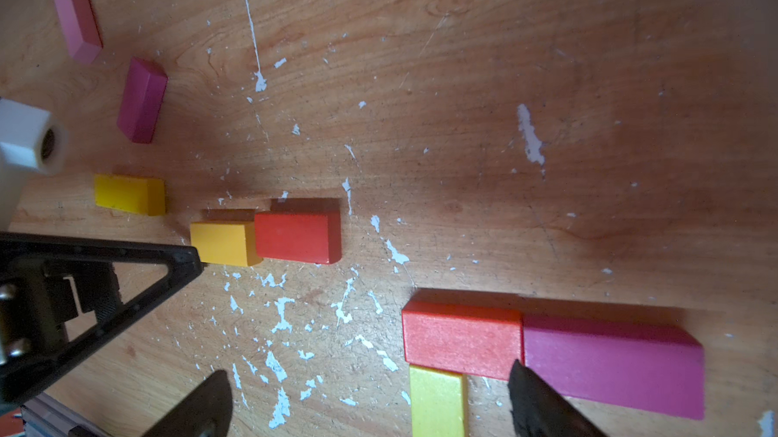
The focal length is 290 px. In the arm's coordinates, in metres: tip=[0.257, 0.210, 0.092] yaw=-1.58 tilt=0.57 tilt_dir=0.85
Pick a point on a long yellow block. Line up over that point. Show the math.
Long yellow block: at (438, 388)
Going straight down, the gripper lands at: (429, 309)
Gap right in the picture: about 0.005 m
Gap up in the picture: about -0.039 m
Picture right, in the arm's axes = (cos(yaw), sin(yaw)) = (cos(-1.58), sin(-1.58)) = (-0.009, -1.000)
Picture up, in the arm's axes = (-sin(yaw), cos(yaw)) = (1.000, -0.009)
Move = gap right * picture right + gap up * picture up = 0.005 * (-0.009, -1.000) + (-0.039) * (1.000, -0.009) = (-0.039, -0.005) m
Goal = tip + move = (0.257, 0.210) + (-0.039, -0.005) = (0.218, 0.205) m
Length of the move = sqrt((-0.039)^2 + (-0.005)^2) = 0.039 m
Lined up before moving (within 0.02 m)? 0.039 >= 0.02, so no
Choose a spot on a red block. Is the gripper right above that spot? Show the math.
Red block: at (459, 339)
Going straight down, the gripper lands at: (429, 309)
Gap right in the picture: about 0.016 m
Gap up in the picture: about -0.011 m
Picture right, in the arm's axes = (cos(yaw), sin(yaw)) = (cos(-1.58), sin(-1.58)) = (-0.009, -1.000)
Picture up, in the arm's axes = (-sin(yaw), cos(yaw)) = (1.000, -0.009)
Move = gap right * picture right + gap up * picture up = 0.016 * (-0.009, -1.000) + (-0.011) * (1.000, -0.009) = (-0.011, -0.016) m
Goal = tip + move = (0.257, 0.210) + (-0.011, -0.016) = (0.246, 0.194) m
Length of the move = sqrt((-0.011)^2 + (-0.016)^2) = 0.019 m
Lined up (within 0.02 m)? 0.019 < 0.02, so yes
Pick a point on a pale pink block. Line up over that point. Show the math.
Pale pink block: at (72, 1)
Going straight down, the gripper lands at: (429, 309)
Gap right in the picture: about -0.346 m
Gap up in the picture: about 0.222 m
Picture right, in the arm's axes = (cos(yaw), sin(yaw)) = (cos(-1.58), sin(-1.58)) = (-0.009, -1.000)
Picture up, in the arm's axes = (-sin(yaw), cos(yaw)) = (1.000, -0.009)
Move = gap right * picture right + gap up * picture up = -0.346 * (-0.009, -1.000) + 0.222 * (1.000, -0.009) = (0.225, 0.344) m
Goal = tip + move = (0.257, 0.210) + (0.225, 0.344) = (0.482, 0.554) m
Length of the move = sqrt(0.225^2 + 0.344^2) = 0.411 m
Lined up before moving (within 0.02 m)? 0.411 >= 0.02, so no
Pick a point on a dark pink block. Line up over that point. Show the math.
Dark pink block: at (623, 364)
Going straight down, the gripper lands at: (429, 309)
Gap right in the picture: about 0.081 m
Gap up in the picture: about -0.007 m
Picture right, in the arm's axes = (cos(yaw), sin(yaw)) = (cos(-1.58), sin(-1.58)) = (-0.009, -1.000)
Picture up, in the arm's axes = (-sin(yaw), cos(yaw)) = (1.000, -0.009)
Move = gap right * picture right + gap up * picture up = 0.081 * (-0.009, -1.000) + (-0.007) * (1.000, -0.009) = (-0.008, -0.081) m
Goal = tip + move = (0.257, 0.210) + (-0.008, -0.081) = (0.249, 0.129) m
Length of the move = sqrt((-0.008)^2 + (-0.081)^2) = 0.081 m
Lined up before moving (within 0.02 m)? 0.081 >= 0.02, so no
